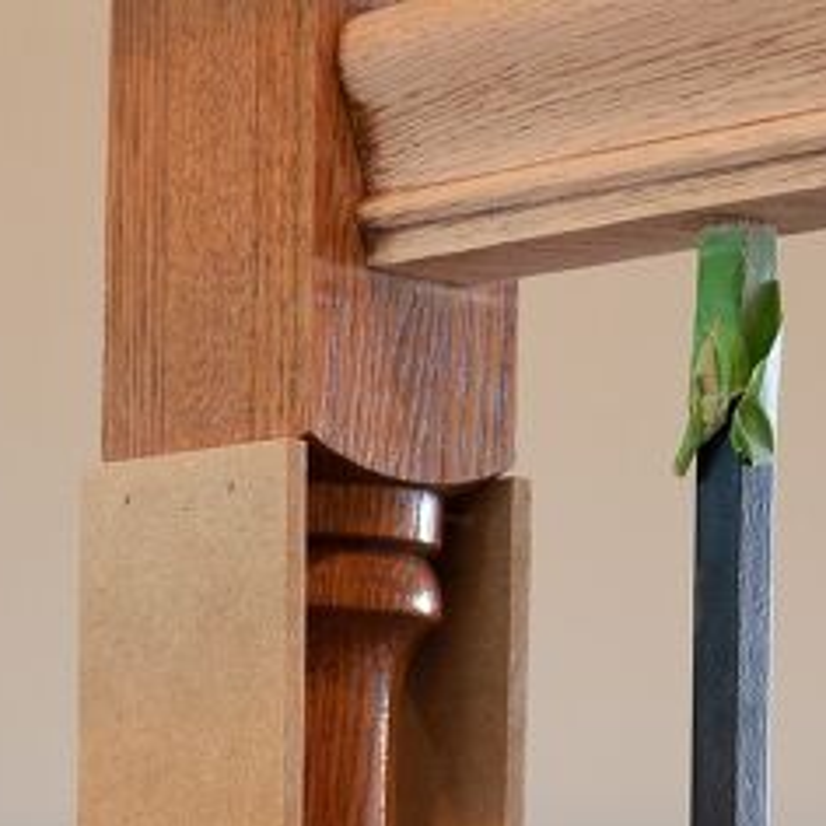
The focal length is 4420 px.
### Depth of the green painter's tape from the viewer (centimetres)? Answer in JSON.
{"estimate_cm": 105.6}

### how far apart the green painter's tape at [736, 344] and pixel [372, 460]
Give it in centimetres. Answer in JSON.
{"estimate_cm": 10.2}

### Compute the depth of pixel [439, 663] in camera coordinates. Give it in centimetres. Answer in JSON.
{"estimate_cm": 116.2}

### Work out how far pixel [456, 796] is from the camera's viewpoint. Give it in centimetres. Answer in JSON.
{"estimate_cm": 115.7}

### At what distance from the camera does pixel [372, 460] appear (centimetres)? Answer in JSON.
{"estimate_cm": 110.5}

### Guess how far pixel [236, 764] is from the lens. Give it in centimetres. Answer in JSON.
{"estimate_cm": 109.6}

